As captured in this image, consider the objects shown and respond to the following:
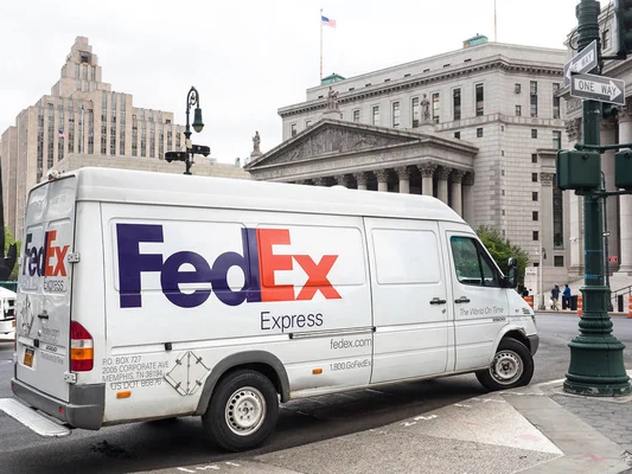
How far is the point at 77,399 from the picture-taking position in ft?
18.8

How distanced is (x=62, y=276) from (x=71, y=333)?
597 millimetres

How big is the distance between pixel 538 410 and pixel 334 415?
2428 mm

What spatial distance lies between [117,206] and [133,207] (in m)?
0.15

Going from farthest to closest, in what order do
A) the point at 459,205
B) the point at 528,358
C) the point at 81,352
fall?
1. the point at 459,205
2. the point at 528,358
3. the point at 81,352

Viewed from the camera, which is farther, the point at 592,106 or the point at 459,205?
the point at 459,205

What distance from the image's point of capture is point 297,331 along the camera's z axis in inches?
279

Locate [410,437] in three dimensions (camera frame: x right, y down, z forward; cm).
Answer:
(95, 202, 668)

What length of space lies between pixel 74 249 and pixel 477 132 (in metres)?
76.2

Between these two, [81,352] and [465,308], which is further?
[465,308]

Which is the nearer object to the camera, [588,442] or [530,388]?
[588,442]

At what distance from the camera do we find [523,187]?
252 ft

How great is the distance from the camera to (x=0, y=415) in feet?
27.2

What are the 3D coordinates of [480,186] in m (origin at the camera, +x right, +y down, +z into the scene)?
(18.89, -5.78, 76.19)

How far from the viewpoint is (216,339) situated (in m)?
6.47

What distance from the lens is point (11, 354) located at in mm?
15157

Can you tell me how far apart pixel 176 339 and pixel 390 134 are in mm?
65729

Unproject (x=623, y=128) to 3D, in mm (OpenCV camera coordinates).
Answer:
(20531, -7257, 44661)

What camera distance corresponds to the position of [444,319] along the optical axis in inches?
336

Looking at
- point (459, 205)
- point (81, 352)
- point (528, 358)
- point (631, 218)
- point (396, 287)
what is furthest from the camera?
point (459, 205)

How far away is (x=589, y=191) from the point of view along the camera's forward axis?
882cm

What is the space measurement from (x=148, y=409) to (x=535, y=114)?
7962cm

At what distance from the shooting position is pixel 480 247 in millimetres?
9281
